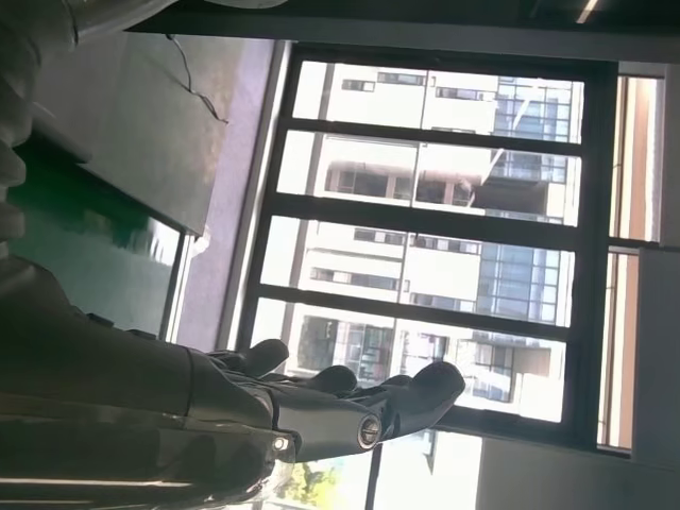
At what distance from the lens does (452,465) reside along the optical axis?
82.10 inches

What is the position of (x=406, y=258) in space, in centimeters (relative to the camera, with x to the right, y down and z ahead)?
(34.4, 2.0, 237.4)

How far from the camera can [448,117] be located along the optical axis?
2.50m

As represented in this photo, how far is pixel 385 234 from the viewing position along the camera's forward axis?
7.946 feet

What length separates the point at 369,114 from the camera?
2599 mm

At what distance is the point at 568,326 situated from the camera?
84.57 inches

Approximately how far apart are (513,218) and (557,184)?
0.28 metres

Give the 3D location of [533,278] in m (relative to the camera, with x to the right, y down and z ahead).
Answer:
(0.944, 0.117, 2.223)

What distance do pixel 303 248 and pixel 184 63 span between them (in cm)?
192.6

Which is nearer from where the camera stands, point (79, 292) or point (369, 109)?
point (79, 292)

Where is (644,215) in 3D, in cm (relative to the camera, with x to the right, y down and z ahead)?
(145.7, -19.1, 217.9)

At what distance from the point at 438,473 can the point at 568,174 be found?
5.211ft

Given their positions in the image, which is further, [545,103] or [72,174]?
[545,103]

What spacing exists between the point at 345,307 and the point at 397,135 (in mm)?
988

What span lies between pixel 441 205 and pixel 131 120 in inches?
80.58

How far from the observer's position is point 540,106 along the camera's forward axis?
2.41 meters

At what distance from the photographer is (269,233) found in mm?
2540

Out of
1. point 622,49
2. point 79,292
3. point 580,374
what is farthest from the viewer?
point 580,374

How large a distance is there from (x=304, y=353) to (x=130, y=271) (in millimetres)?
1873

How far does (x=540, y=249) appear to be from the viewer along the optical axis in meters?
2.25

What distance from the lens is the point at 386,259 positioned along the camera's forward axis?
2.39 meters

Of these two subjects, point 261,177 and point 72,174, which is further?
point 261,177

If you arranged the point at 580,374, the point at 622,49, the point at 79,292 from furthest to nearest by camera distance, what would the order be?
the point at 580,374 → the point at 79,292 → the point at 622,49
